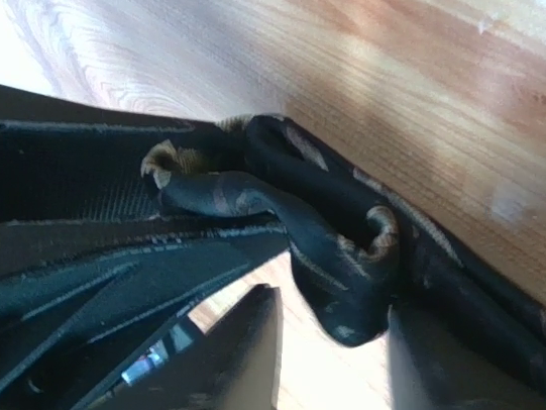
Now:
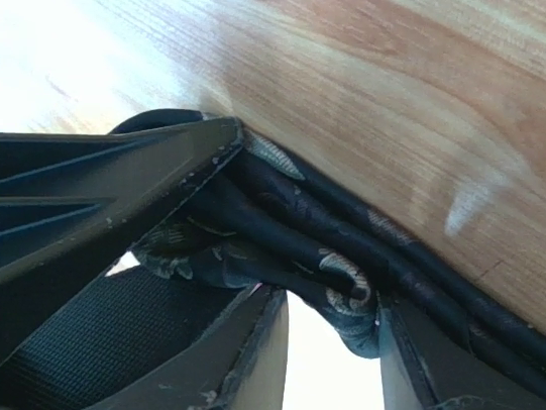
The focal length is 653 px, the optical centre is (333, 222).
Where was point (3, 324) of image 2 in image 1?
moved
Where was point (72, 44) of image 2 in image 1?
hidden
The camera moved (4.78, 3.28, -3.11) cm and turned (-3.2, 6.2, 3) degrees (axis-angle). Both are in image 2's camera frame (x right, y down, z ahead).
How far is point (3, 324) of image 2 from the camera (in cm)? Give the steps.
Match in image 1: it moved, so can't triangulate
Depth by eye ≈ 11.3 cm
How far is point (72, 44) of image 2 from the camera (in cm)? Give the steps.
Match in image 1: hidden, so can't triangulate
Depth by eye ≈ 20.5 cm
